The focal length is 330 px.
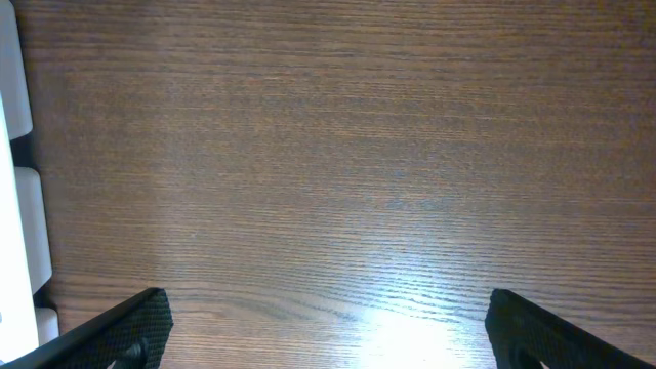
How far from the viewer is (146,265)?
239 millimetres

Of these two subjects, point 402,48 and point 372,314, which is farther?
point 372,314

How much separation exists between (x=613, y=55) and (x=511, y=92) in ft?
0.215

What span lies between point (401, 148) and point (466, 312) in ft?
0.437

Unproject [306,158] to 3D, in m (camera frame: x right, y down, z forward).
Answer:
(-0.012, -0.017, 0.222)

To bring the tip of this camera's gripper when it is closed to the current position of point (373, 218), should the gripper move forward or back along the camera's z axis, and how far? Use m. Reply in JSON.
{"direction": "forward", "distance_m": 0.136}

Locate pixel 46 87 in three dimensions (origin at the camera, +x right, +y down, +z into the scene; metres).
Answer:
(-0.180, -0.062, 0.213)

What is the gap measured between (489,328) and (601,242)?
0.205 meters

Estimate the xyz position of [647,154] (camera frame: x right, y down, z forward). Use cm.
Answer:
(21.6, -1.9, 22.1)

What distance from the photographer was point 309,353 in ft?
0.828

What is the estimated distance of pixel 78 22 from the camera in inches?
8.08

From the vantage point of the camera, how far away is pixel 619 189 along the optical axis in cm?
22.6

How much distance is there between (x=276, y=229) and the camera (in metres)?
0.233

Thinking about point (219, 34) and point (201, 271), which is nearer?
point (219, 34)

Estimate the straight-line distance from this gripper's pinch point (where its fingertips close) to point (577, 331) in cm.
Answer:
5.9

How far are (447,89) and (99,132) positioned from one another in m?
0.230

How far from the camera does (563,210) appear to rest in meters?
0.229

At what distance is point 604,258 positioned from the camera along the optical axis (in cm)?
23.6

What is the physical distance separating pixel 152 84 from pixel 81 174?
81 millimetres

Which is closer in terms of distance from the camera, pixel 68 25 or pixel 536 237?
pixel 68 25

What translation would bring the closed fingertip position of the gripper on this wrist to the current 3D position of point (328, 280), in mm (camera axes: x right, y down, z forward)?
(3, 35, 145)

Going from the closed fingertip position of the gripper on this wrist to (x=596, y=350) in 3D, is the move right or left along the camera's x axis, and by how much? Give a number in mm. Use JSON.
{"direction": "right", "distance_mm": 50}

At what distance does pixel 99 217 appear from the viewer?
232 mm

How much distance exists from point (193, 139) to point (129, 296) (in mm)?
129

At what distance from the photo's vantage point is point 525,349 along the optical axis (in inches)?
3.04
